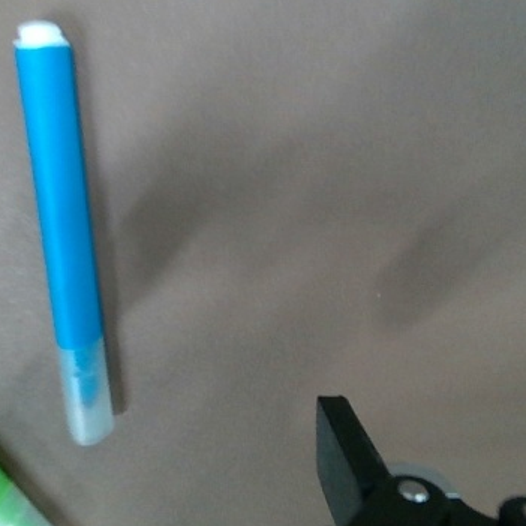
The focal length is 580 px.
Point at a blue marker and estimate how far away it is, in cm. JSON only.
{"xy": [42, 51], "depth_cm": 15.6}
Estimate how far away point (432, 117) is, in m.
0.164
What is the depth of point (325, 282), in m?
0.180
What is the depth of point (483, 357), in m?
0.180
